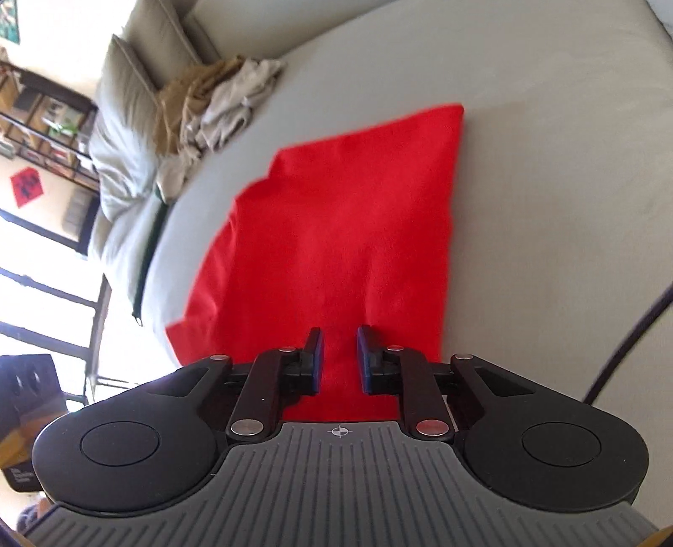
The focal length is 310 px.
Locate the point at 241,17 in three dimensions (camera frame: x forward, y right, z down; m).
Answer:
(0.494, -0.224, -0.544)

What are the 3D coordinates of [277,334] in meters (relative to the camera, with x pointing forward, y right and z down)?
(0.179, -0.039, 0.039)

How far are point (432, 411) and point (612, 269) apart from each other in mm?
138

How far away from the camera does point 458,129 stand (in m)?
0.189

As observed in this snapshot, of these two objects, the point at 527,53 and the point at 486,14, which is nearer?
the point at 527,53

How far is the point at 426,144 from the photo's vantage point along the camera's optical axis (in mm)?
196

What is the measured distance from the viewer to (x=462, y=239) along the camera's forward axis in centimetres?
18.3

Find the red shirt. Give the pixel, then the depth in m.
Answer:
(349, 235), 0.184 m

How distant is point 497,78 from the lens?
0.201 metres

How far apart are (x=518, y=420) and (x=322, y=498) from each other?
0.045 m

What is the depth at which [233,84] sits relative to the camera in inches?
18.36

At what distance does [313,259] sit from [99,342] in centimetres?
372.6

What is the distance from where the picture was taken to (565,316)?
0.432ft

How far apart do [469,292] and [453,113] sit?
12.6 centimetres

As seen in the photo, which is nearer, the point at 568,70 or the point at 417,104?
the point at 568,70

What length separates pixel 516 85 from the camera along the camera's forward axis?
189mm

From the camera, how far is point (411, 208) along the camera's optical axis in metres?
0.175

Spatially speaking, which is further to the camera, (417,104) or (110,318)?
(110,318)
